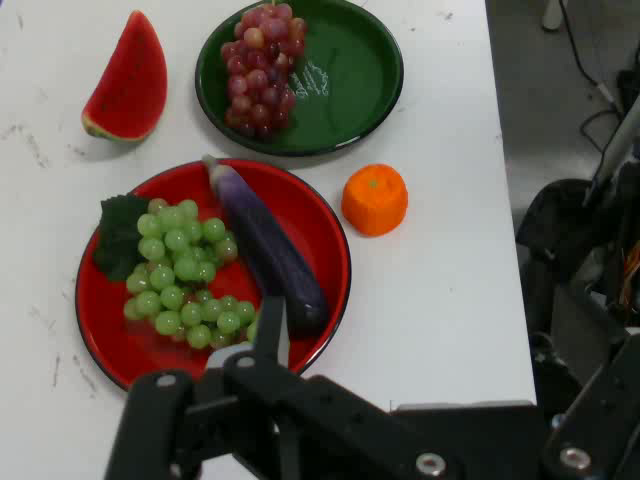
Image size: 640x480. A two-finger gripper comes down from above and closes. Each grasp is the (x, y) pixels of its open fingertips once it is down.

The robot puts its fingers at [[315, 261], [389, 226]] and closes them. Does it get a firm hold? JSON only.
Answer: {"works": false, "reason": "finger_hits_object"}

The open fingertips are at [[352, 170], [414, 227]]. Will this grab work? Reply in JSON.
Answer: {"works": true}

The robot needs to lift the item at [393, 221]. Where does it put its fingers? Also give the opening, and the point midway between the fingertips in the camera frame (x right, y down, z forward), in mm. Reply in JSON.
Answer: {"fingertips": [[332, 201], [418, 207]], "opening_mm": 82, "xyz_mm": [52, -33, 579]}

